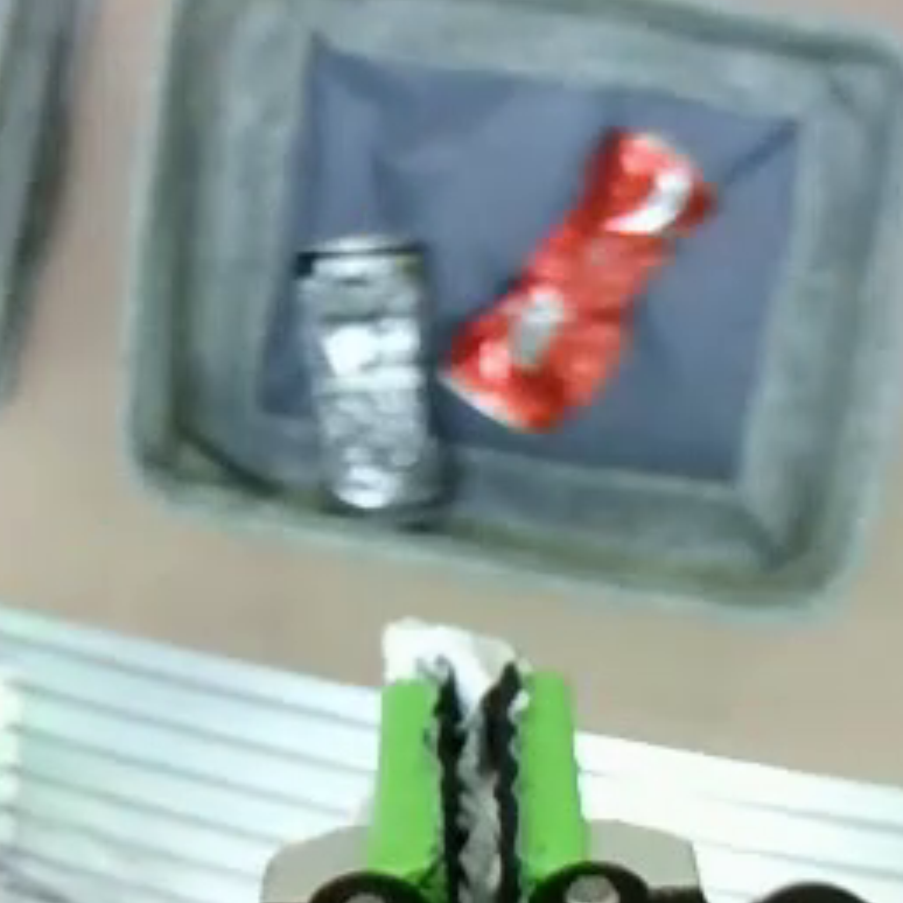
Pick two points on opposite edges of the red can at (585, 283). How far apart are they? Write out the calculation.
Physical size ≈ 12.2 cm
Edges: (490, 414), (681, 155)
Apparent size = √((681 - 490)² + (414 - 155)²) = 322 px
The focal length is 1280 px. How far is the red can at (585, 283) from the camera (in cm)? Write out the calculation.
Depth = focal length × physical size / apparent size = 1280 × 12.2 / 322 = 48.5 cm
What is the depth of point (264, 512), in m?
0.487
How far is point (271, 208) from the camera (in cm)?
53.4
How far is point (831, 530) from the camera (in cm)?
47.6
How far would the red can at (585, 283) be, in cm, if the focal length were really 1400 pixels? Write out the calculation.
Depth = focal length × physical size / apparent size = 1400 × 12.2 / 322 = 53.0 cm
